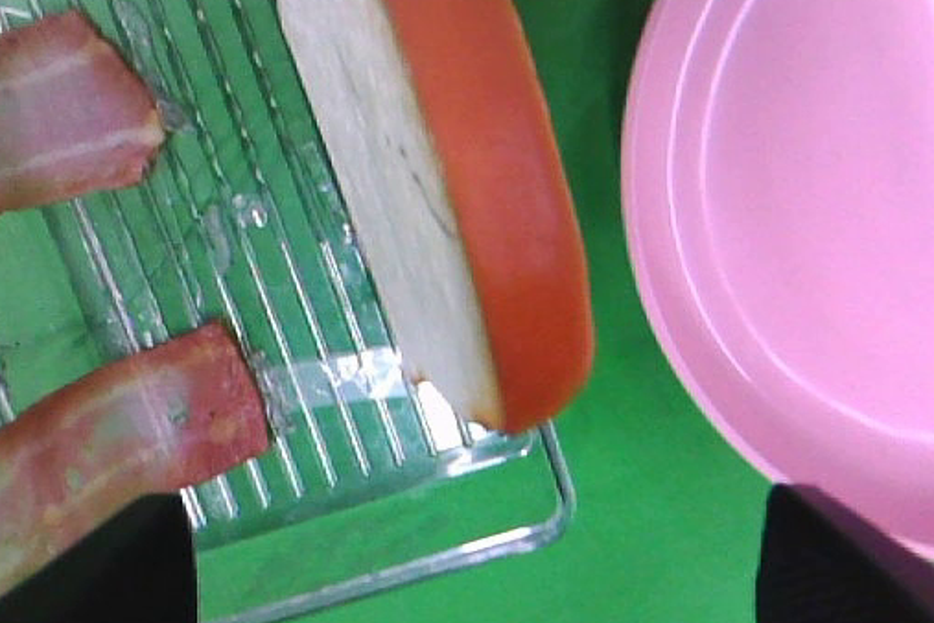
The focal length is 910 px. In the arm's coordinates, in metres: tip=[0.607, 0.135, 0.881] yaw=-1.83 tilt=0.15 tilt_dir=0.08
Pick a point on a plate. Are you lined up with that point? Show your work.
Plate: at (848, 115)
Going straight down, the gripper lands at: (490, 314)
Error right in the image: about 0.095 m
Error up in the image: about 0.058 m
Image right, in the arm's axes = (cos(yaw), sin(yaw)) = (cos(-1.83), sin(-1.83)) = (-0.256, -0.967)
Image up, in the arm's axes = (-sin(yaw), cos(yaw)) = (0.967, -0.256)
Move = error right * image right + error up * image up = 0.095 * (-0.256, -0.967) + 0.058 * (0.967, -0.256) = (0.032, -0.107) m
Target = tip + move = (0.607, 0.135) + (0.032, -0.107) = (0.639, 0.028) m
Distance to move = sqrt(0.032^2 + (-0.107)^2) = 0.112 m
Lined up (within 0.02 m)? 0.112 >= 0.02, so no
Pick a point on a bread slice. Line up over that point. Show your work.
Bread slice: at (400, 24)
Going straight down, the gripper lands at: (490, 314)
Error right in the image: about -0.013 m
Error up in the image: about 0.068 m
Image right, in the arm's axes = (cos(yaw), sin(yaw)) = (cos(-1.83), sin(-1.83)) = (-0.256, -0.967)
Image up, in the arm's axes = (-sin(yaw), cos(yaw)) = (0.967, -0.256)
Move = error right * image right + error up * image up = -0.013 * (-0.256, -0.967) + 0.068 * (0.967, -0.256) = (0.069, -0.005) m
Target = tip + move = (0.607, 0.135) + (0.069, -0.005) = (0.676, 0.130) m
Distance to move = sqrt(0.069^2 + (-0.005)^2) = 0.069 m
Lined up before moving (within 0.02 m)? 0.069 >= 0.02, so no
